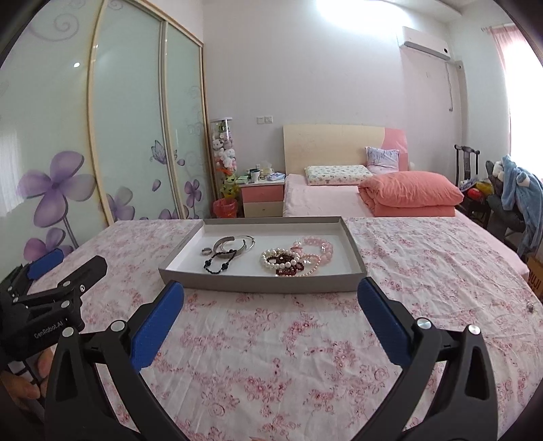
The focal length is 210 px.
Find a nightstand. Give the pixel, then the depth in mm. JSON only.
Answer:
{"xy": [263, 197], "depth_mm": 2173}

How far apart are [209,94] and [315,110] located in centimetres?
126.2

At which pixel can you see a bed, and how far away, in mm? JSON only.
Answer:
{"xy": [339, 200], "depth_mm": 1524}

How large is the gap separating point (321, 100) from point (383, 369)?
244.7 cm

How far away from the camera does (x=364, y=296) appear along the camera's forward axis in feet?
0.32

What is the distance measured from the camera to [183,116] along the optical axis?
1705 mm

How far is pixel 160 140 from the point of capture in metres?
1.43

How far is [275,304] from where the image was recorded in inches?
10.83

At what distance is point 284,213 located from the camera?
4.825 ft

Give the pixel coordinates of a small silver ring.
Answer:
(206, 251)

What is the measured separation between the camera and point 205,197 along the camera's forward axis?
2286mm

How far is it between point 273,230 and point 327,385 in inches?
13.94

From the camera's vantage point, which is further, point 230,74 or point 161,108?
point 230,74

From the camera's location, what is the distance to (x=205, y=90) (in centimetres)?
207.7

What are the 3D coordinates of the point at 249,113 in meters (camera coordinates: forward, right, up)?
(2.171, -0.244, 1.218)

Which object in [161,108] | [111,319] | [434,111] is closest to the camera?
[111,319]

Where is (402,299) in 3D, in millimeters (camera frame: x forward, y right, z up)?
(246, 191, -115)

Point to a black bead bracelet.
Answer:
[219, 263]

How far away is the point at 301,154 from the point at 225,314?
7.171ft

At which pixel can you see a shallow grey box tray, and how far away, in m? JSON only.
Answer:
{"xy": [265, 283], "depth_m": 0.285}

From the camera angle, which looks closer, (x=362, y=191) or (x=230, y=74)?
(x=362, y=191)

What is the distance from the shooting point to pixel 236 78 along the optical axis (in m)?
2.00
